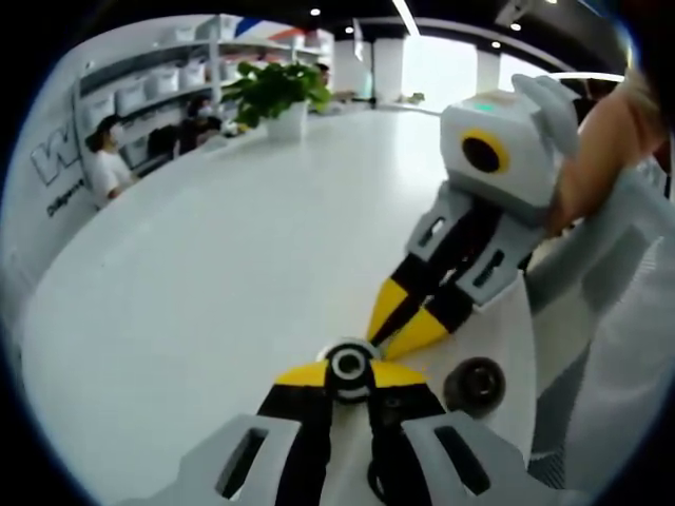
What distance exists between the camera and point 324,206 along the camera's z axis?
297 mm

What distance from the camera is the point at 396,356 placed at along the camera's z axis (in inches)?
5.07

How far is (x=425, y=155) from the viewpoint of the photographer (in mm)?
493

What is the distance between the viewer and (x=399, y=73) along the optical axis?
3303 millimetres

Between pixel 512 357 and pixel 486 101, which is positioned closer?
pixel 486 101

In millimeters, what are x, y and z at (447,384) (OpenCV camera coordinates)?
(65, 80, 115)

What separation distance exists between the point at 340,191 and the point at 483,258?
0.26 metres

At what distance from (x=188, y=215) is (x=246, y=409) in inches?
12.85

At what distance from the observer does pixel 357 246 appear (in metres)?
0.23

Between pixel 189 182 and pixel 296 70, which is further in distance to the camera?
pixel 296 70

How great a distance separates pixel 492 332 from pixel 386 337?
0.09m

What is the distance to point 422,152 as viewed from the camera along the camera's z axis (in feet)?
1.69

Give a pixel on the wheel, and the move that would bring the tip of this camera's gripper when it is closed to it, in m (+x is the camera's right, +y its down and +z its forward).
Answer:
(348, 362), offset (-0.001, 0.004, 0.010)

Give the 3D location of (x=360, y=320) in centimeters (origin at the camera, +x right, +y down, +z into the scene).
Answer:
(1.2, 4.8, 16.7)

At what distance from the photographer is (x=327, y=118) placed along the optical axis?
1.06 meters

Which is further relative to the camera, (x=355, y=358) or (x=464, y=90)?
(x=464, y=90)

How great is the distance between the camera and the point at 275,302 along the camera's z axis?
0.594 ft

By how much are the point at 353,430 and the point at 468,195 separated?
0.553 ft
